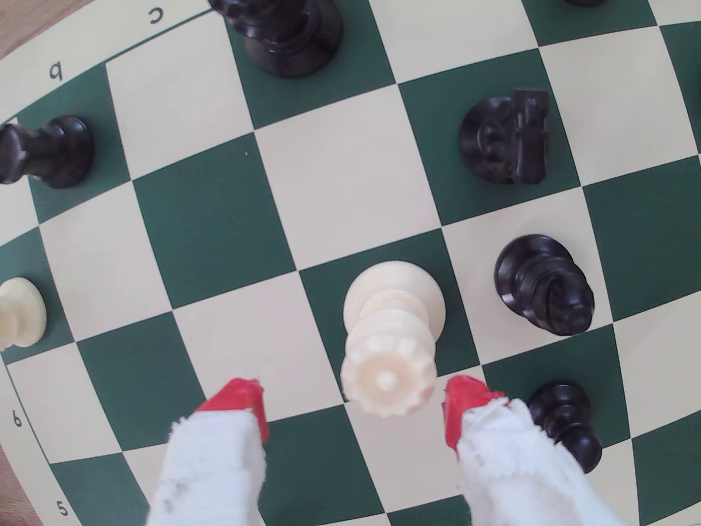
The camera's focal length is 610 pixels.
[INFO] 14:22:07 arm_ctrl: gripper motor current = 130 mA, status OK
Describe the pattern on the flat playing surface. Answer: Green and cream checkered squares
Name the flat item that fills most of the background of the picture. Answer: It is a chessboard.
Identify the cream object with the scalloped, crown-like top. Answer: It is a white chess queen.
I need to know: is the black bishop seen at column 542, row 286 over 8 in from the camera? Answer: No
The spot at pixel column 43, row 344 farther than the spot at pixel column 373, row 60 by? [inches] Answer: 0.9
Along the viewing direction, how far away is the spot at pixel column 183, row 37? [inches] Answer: 5.7
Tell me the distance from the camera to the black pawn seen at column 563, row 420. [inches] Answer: 5.5
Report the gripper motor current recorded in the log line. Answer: 130 mA
